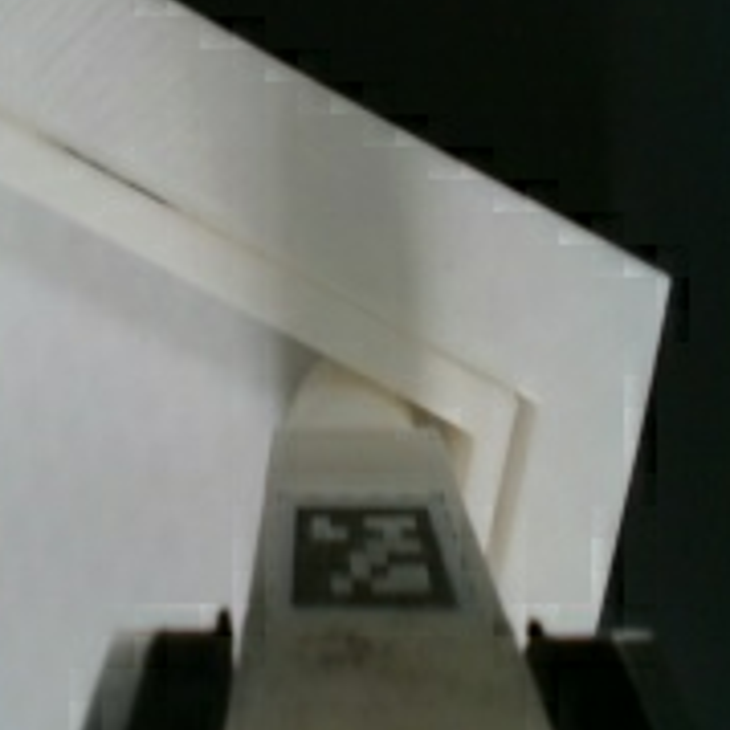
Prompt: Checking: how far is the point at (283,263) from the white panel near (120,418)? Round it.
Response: 5 cm

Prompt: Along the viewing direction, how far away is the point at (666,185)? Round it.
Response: 15 cm

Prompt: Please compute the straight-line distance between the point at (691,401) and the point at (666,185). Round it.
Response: 3 cm

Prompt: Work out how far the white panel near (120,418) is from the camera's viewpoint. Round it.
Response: 15 cm

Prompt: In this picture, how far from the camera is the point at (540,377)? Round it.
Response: 12 cm

